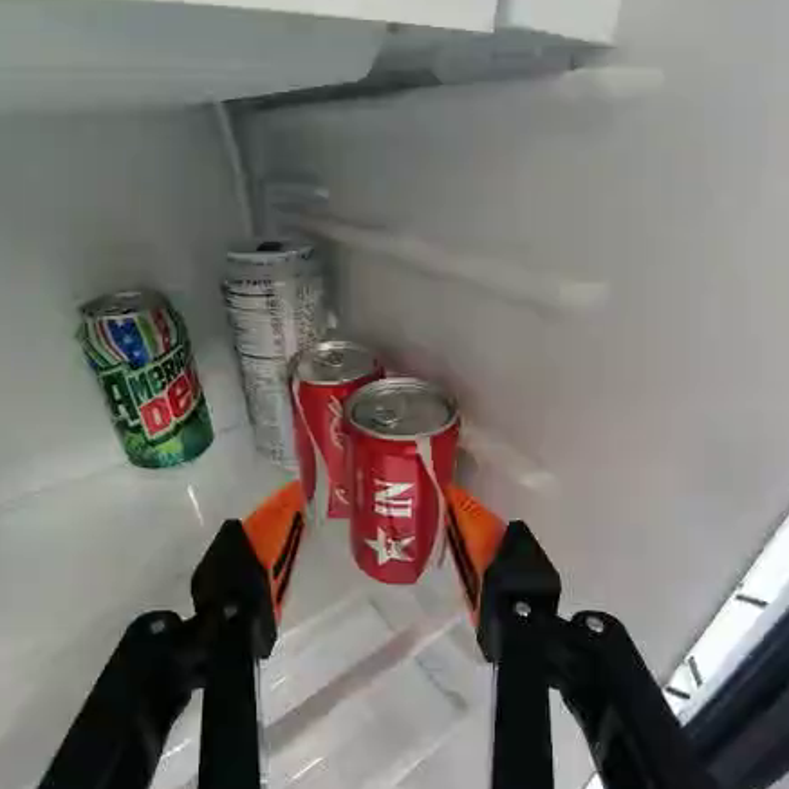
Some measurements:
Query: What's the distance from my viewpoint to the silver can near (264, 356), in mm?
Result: 271 millimetres
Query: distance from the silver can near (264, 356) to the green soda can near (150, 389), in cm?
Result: 8.5 centimetres
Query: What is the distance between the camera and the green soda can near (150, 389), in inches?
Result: 11.3 inches
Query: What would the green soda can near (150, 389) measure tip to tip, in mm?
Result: 127 millimetres
